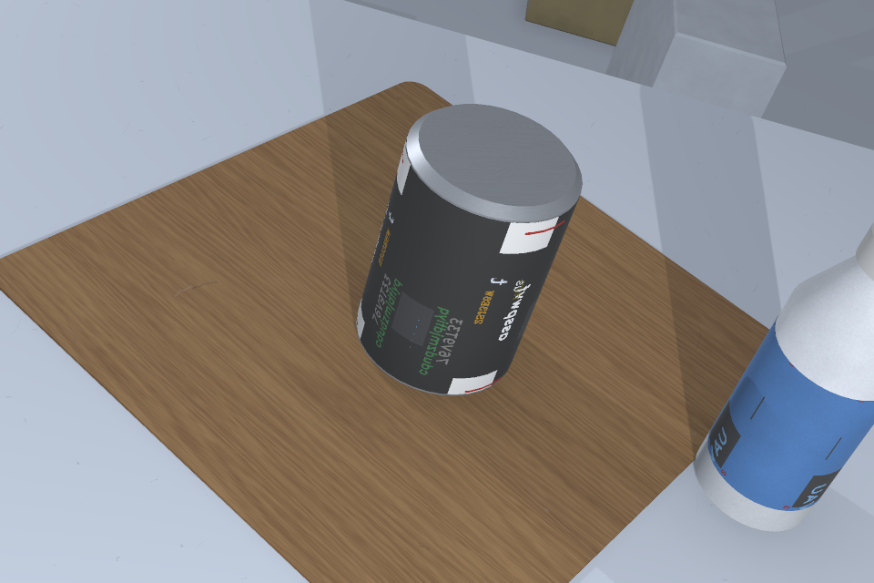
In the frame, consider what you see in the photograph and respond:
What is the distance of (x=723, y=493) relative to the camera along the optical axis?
540 millimetres

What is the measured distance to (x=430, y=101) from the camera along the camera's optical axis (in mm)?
719

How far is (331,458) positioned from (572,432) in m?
0.112

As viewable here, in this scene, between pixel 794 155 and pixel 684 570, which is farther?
pixel 794 155

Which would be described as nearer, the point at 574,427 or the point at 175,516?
the point at 175,516

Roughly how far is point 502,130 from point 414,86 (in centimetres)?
22.0

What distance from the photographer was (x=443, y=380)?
1.776 feet

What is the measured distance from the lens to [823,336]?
47.8cm

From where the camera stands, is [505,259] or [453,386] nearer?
[505,259]

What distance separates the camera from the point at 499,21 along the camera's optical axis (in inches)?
106.74

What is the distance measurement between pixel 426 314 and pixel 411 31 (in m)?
0.306

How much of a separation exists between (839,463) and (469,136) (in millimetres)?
204

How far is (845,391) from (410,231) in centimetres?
18.1

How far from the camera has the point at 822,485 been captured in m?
0.525

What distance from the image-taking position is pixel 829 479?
0.525 m

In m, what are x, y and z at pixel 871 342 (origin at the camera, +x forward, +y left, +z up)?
(0.472, -0.164, -0.019)

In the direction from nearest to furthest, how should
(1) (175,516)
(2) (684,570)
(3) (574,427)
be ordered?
1. (1) (175,516)
2. (2) (684,570)
3. (3) (574,427)

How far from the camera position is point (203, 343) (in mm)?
541

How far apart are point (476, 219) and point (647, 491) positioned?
150 millimetres

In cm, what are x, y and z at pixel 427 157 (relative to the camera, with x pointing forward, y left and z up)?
(49.1, 0.4, 5.3)

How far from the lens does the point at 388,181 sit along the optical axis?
65.6cm

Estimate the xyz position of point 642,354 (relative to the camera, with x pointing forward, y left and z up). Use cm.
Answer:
(60.5, -9.9, -3.1)

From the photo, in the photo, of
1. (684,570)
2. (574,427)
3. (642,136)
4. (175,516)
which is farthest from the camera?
(642,136)
